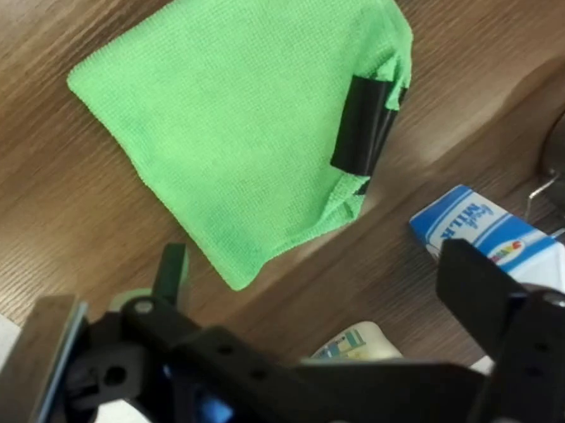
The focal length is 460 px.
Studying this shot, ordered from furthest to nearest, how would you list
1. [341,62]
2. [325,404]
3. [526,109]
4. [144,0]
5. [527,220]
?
1. [527,220]
2. [526,109]
3. [341,62]
4. [144,0]
5. [325,404]

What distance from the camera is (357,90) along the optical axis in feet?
0.816

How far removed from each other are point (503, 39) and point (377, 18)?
0.078 m

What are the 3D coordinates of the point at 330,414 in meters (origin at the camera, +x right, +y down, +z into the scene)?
(0.007, 0.032, 0.074)

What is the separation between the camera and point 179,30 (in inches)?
8.89

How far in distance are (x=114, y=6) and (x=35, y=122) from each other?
0.073 metres

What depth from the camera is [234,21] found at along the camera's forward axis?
0.230 metres

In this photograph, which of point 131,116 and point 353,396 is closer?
point 353,396

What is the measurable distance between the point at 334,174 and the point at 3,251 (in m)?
0.196

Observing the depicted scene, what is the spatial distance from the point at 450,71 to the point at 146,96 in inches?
6.55

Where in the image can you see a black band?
(363, 127)

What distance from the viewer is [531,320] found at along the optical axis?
0.111m

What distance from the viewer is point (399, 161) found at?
0.284m

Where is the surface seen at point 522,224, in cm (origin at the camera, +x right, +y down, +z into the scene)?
(11.4, 0.6, 23.5)

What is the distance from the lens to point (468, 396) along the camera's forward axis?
0.091 m

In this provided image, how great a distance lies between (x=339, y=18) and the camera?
0.774 ft

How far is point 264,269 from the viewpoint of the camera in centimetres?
29.6

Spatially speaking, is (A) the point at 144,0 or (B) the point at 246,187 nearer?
(A) the point at 144,0
